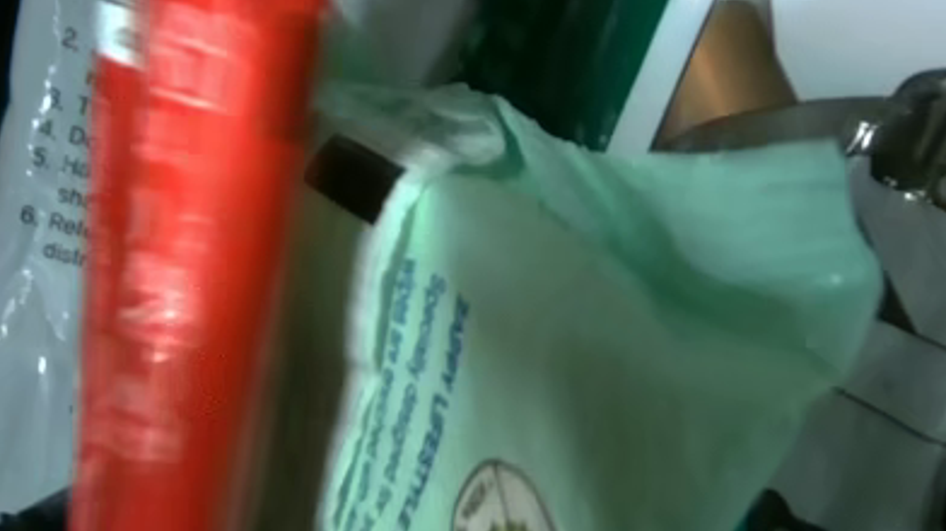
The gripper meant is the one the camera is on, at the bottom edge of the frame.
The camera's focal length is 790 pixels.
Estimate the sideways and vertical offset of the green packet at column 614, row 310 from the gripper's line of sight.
Slide 0.8 cm right and 3.6 cm up.
